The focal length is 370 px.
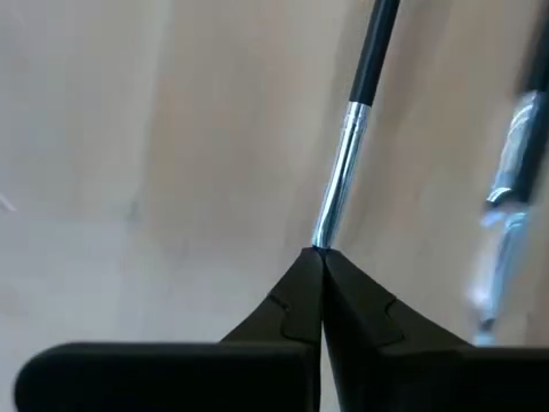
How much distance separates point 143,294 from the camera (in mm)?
114

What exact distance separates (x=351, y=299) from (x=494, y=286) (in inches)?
3.16

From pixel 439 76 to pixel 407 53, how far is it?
0.01 metres

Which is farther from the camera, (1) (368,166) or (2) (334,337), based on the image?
(1) (368,166)

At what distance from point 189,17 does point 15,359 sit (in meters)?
0.11

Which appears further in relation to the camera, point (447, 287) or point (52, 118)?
point (447, 287)

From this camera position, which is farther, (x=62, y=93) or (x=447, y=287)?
(x=447, y=287)

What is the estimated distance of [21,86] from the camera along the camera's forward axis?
0.10m

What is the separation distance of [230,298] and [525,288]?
103 millimetres

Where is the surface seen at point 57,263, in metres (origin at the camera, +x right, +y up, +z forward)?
(-0.063, -0.017, 0.109)

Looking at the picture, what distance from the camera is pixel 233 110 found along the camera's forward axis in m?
0.10

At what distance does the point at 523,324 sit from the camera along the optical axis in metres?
0.13

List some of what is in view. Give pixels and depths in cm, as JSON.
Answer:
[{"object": "silver ferrule", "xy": [333, 206], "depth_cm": 11.3}]

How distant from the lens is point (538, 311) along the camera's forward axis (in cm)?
13.0

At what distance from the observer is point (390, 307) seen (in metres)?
0.07

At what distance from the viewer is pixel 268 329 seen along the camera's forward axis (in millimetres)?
62

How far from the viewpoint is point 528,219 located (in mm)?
121

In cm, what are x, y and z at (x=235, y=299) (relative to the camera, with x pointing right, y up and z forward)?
(-1.2, -2.9, 11.7)
